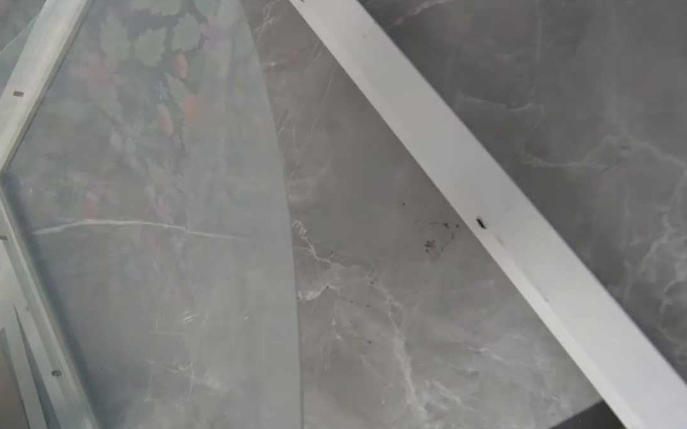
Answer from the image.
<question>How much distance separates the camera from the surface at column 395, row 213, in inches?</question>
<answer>8.8 inches</answer>
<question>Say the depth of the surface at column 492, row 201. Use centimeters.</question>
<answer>18.8 centimeters</answer>
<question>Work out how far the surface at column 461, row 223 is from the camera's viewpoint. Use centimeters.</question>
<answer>20.9 centimeters</answer>
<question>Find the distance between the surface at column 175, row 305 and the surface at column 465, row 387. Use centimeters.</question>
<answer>19.3 centimeters</answer>
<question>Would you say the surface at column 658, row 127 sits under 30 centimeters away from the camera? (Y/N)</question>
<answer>Y</answer>
